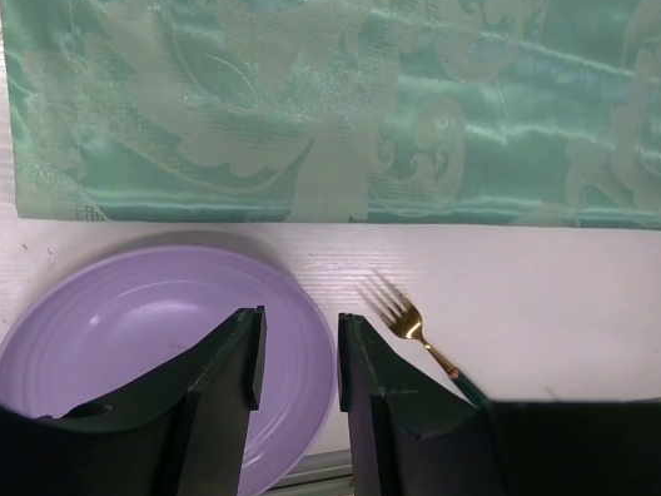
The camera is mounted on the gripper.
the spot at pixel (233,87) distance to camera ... 25.4 cm
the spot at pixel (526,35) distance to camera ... 30.1 cm
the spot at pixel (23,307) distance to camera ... 25.9 cm
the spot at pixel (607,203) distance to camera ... 36.9 cm
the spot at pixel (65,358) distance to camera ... 27.2 cm
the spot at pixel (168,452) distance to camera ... 6.7 cm
